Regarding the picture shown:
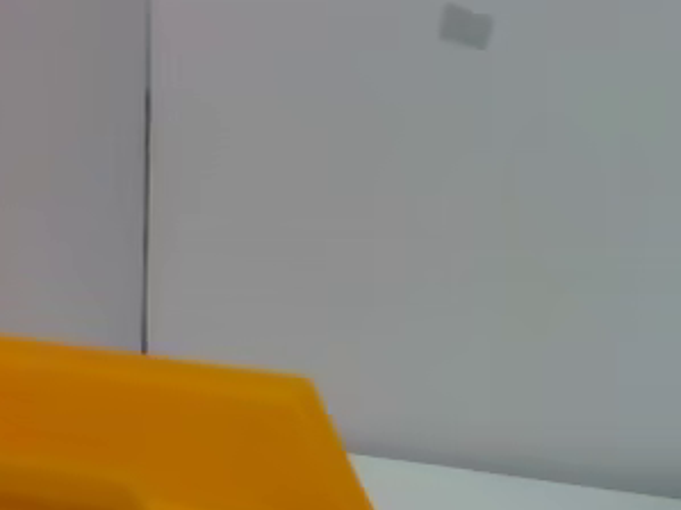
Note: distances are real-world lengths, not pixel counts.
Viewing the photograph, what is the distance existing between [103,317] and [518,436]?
10.32 inches

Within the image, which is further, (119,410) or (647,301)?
(647,301)

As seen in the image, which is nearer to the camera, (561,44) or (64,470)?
(64,470)

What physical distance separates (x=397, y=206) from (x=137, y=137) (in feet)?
0.552

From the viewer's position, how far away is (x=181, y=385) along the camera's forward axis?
563 millimetres

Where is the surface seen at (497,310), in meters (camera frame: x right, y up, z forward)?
(0.094, -0.034, 0.829)

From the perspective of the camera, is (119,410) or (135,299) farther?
(135,299)

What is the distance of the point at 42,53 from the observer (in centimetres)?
76.7

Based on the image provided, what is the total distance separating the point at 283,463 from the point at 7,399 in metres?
0.124

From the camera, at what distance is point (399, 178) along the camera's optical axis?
837mm

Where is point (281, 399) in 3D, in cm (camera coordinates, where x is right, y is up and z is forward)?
(-2.3, -5.7, 54.8)

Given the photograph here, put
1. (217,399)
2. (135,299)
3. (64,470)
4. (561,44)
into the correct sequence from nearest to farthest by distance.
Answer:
(64,470)
(217,399)
(561,44)
(135,299)

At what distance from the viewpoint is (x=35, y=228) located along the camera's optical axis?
77.7 centimetres

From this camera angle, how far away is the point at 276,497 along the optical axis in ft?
1.813

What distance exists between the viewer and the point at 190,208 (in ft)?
2.893

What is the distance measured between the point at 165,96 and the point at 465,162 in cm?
19.4

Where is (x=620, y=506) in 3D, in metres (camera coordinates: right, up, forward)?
(0.158, -0.143, 0.770)

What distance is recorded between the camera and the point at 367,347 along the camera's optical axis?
0.858m

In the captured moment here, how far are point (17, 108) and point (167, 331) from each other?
203 mm

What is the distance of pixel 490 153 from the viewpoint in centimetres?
81.7

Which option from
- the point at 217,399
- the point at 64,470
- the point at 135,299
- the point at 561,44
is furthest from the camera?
the point at 135,299

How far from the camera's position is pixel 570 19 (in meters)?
0.792

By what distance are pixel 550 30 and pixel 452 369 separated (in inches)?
8.33
